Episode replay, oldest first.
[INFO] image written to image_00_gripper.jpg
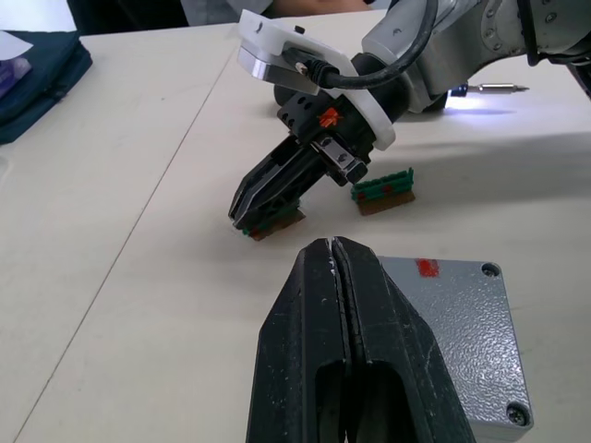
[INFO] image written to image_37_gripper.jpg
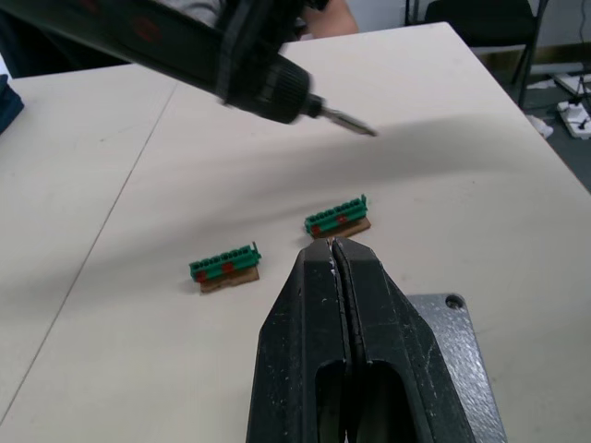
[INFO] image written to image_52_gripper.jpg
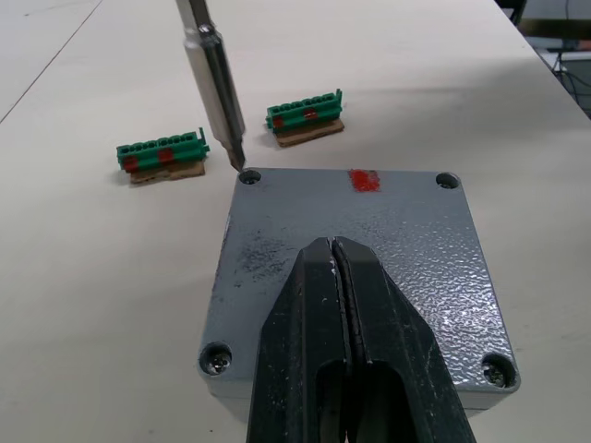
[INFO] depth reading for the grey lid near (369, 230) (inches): 5
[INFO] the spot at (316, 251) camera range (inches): 4
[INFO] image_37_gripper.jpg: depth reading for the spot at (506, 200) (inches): 10
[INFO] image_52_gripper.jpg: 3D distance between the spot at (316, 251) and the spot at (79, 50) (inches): 12
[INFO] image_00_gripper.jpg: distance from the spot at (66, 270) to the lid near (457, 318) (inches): 11
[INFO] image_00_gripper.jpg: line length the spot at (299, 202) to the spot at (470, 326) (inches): 6
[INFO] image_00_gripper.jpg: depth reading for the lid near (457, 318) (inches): 6
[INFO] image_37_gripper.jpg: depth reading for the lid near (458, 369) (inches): 6
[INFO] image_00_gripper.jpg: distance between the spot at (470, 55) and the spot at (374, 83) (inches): 4
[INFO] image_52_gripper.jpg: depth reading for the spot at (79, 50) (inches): 12
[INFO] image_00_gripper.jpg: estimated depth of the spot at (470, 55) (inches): 9
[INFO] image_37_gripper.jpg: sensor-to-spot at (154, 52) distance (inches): 8
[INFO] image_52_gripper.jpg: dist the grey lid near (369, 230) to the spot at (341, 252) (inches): 1
